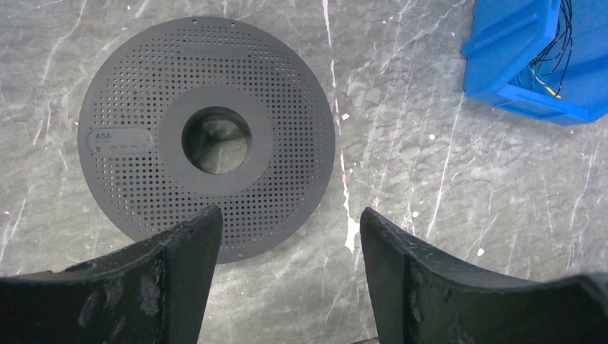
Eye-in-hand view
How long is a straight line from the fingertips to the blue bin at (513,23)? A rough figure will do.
roughly 32 cm

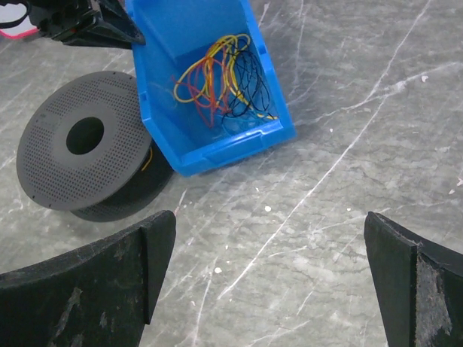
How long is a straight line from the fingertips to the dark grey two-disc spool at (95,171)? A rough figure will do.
roughly 33 cm

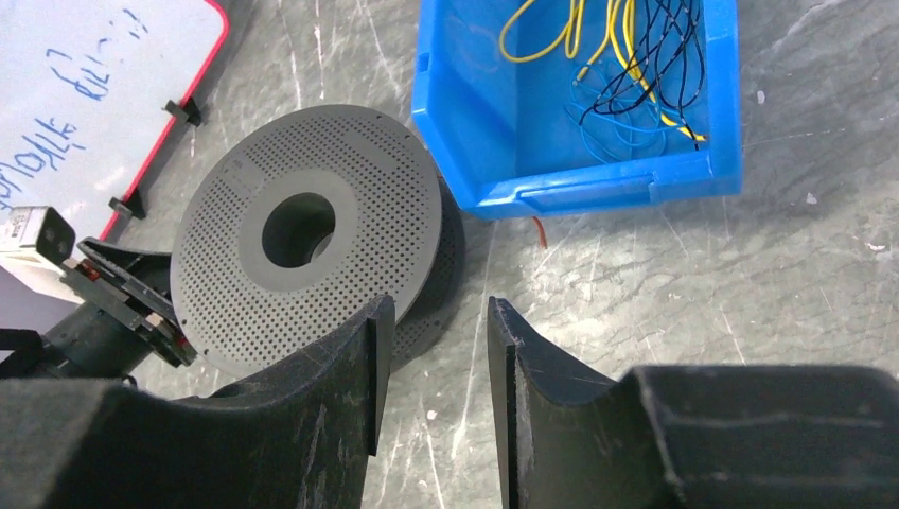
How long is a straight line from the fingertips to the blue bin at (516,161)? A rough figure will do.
roughly 21 cm

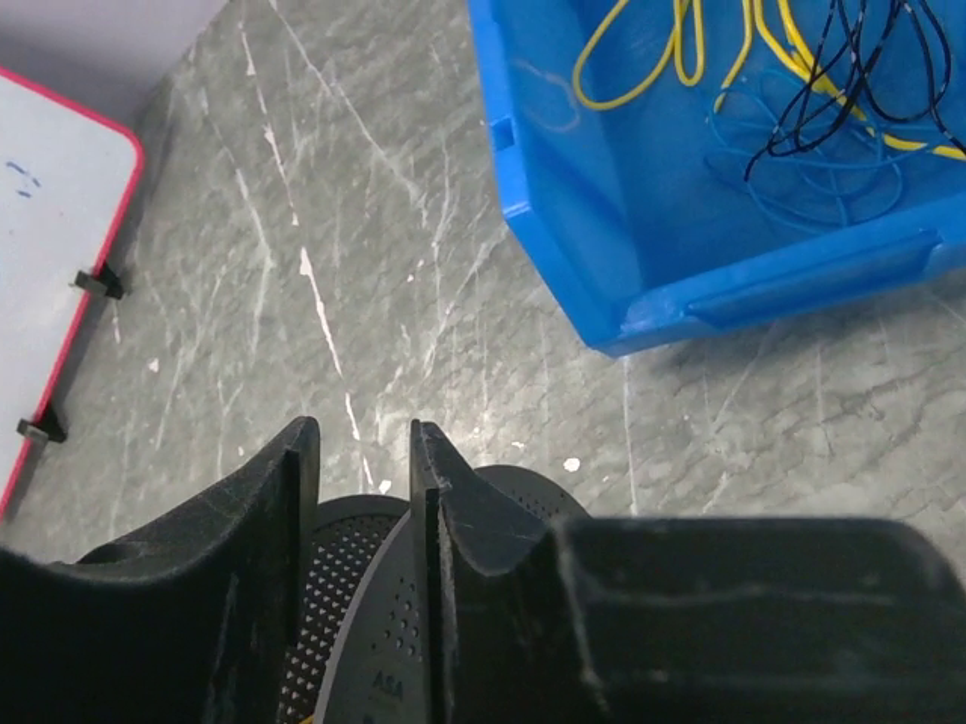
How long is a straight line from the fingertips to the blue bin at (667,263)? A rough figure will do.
roughly 20 cm

